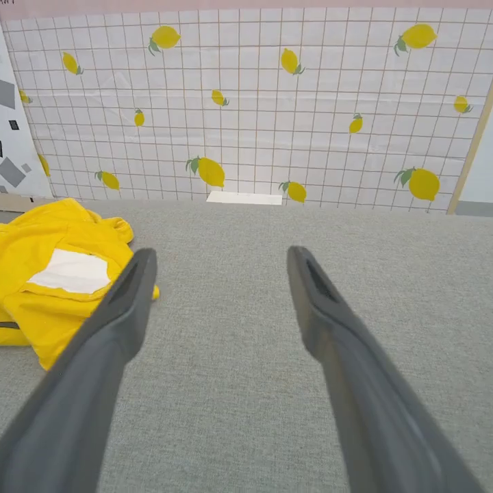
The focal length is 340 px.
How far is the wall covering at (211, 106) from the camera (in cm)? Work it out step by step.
Actual span: about 124.1 cm
Edge pixels: (24, 106), (484, 106)
Apparent span = 484 - 24 = 460 px
Depth = focal length * actual span / apparent span = 340 * 124.1 / 460 = 91.7 cm
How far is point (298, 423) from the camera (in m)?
0.21
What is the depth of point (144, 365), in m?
0.26
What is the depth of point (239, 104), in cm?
88.9
